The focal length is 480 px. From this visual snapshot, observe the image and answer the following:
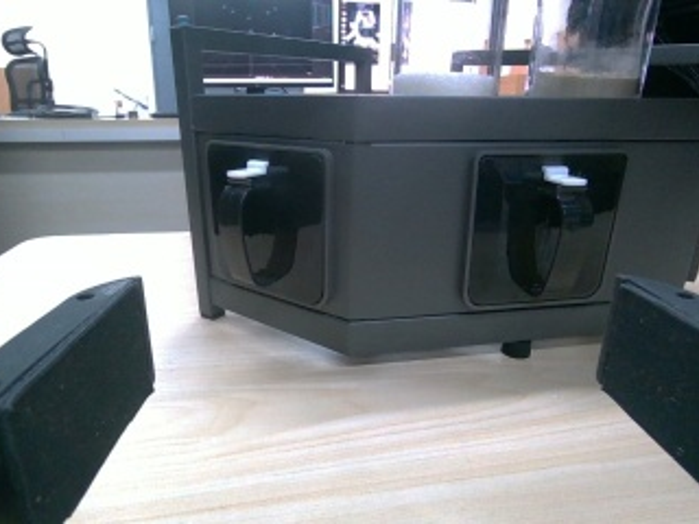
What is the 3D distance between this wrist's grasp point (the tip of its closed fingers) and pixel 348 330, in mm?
114

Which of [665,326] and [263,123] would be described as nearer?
[665,326]

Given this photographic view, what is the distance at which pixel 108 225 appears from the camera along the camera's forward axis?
152.9cm

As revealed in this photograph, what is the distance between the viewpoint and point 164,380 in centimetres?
22.6

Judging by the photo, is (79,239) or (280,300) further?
(79,239)

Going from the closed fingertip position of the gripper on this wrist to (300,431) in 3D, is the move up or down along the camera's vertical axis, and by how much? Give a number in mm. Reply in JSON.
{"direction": "down", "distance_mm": 61}

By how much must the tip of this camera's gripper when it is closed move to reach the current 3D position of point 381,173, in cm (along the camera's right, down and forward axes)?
(0.9, -4.6, 9.2)

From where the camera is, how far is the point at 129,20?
8.526 ft

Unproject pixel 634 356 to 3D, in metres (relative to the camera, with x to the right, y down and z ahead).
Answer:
(0.052, 0.017, 0.088)

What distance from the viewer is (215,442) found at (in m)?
0.184

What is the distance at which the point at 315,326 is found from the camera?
0.235 meters

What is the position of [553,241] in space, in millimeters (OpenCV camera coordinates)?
(89, -9, 212)

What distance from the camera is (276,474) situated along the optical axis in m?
0.168

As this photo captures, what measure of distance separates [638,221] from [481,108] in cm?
10.9

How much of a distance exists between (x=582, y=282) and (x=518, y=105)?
0.099 metres

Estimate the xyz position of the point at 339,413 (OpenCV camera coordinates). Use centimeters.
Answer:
(-0.4, 6.6, 20.6)

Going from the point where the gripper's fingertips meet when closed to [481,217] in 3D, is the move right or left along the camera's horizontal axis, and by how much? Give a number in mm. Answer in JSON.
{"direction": "right", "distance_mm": 57}

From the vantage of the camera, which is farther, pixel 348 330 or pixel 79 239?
pixel 79 239

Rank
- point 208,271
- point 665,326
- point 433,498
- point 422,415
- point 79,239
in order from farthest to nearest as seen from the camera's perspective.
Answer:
point 79,239 → point 208,271 → point 422,415 → point 433,498 → point 665,326

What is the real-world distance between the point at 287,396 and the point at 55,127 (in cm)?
152.7

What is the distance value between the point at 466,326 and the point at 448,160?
0.084 m

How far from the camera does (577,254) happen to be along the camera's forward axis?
212 millimetres

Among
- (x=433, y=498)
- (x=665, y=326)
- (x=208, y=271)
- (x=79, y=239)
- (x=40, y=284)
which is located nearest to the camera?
(x=665, y=326)

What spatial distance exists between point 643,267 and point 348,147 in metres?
0.176

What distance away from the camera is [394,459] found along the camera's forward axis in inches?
6.97

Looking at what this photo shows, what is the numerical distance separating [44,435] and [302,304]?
6.84 inches

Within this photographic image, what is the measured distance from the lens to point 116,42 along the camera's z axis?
8.588 ft
